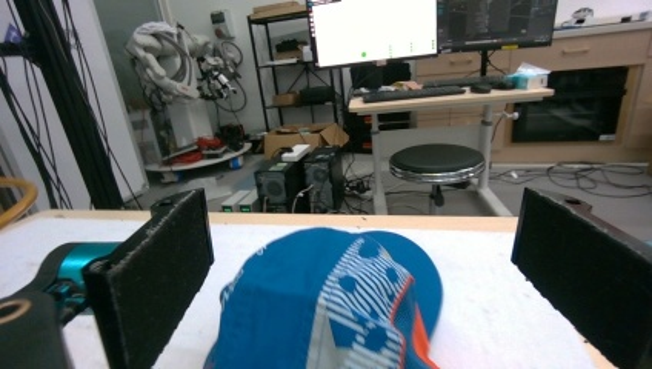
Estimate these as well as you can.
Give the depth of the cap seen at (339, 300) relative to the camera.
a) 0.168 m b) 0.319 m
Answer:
a)
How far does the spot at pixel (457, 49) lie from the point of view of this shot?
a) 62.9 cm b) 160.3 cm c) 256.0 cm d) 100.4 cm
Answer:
b)
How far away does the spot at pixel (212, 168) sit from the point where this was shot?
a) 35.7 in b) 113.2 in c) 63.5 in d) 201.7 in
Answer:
b)
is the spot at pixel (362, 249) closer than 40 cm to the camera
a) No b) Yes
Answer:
b)
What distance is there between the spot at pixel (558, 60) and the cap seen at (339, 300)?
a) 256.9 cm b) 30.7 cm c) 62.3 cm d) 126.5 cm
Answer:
a)
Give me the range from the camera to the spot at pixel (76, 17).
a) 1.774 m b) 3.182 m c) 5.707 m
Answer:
a)
